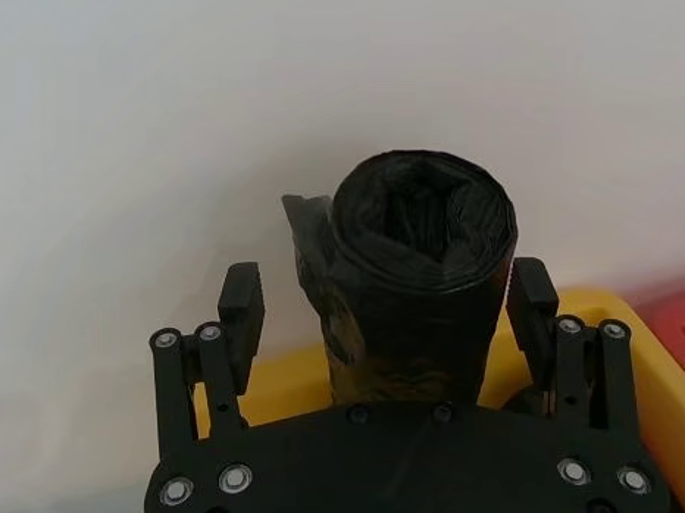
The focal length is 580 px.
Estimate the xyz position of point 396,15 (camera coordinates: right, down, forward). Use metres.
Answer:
(0.013, -0.060, 0.141)

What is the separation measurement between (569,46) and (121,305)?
0.154 metres

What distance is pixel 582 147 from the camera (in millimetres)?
185

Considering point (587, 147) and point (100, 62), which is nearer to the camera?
point (100, 62)

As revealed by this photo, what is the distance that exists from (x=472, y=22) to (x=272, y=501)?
12.2 centimetres

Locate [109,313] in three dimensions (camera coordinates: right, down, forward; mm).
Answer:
(-72, 17, 182)

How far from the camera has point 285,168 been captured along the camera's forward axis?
0.161 meters

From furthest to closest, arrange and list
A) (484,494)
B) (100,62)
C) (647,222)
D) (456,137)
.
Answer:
(647,222) > (456,137) > (100,62) > (484,494)

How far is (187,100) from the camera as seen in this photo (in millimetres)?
143

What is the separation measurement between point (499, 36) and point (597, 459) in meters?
0.107

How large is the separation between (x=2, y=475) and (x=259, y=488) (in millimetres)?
156

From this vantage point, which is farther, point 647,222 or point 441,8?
point 647,222

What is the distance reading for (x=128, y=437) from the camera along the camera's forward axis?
223 mm

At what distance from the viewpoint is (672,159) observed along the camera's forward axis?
7.92 inches

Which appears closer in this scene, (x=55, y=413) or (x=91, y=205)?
(x=91, y=205)

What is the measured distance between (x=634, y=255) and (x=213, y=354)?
171 mm

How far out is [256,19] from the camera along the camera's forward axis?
0.437ft

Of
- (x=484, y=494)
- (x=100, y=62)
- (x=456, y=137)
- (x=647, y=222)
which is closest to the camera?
(x=484, y=494)

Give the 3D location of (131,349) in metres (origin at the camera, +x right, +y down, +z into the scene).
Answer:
(-0.069, 0.030, 0.194)

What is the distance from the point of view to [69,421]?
8.24 inches

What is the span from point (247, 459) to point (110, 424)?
0.120 metres

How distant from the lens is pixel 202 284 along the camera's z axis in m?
0.183

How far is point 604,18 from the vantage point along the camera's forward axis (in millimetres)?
157
